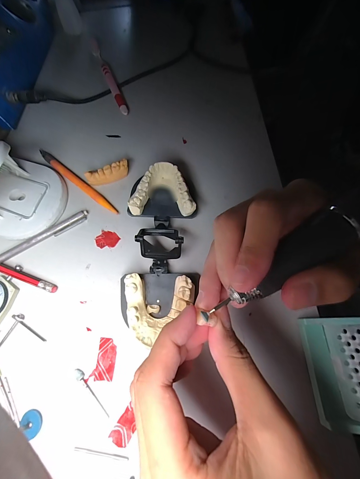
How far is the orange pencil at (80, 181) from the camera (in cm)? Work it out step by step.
Opposite edges: (40, 152), (118, 213)
Real size across the line of sight ≈ 11.9 cm
Apparent size = sqrt((118 - 40)^2 + (213 - 152)^2) = 99 px
Focal length ≈ 230 px
Distance = focal length * real size / apparent size = 230 * 11.9 / 99 = 27.6 cm
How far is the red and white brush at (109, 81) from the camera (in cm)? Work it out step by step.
Opposite edges: (90, 38), (127, 115)
Real size across the line of sight ≈ 12.6 cm
Apparent size = sqrt((127 - 90)^2 + (115 - 38)^2) = 85 px
Distance = focal length * real size / apparent size = 230 * 12.6 / 85 = 34.1 cm
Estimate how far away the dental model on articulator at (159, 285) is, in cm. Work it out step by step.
Opposite edges: (150, 165), (150, 348)
Real size across the line of sight ≈ 17.9 cm
Apparent size = 348 - 165 = 183 px
Distance = focal length * real size / apparent size = 230 * 17.9 / 183 = 22.5 cm
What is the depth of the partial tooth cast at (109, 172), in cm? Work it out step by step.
Opposite edges: (87, 182), (128, 167)
Real size across the line of sight ≈ 5.1 cm
Apparent size = sqrt((128 - 87)^2 + (182 - 167)^2) = 44 px
Distance = focal length * real size / apparent size = 230 * 5.1 / 44 = 26.7 cm
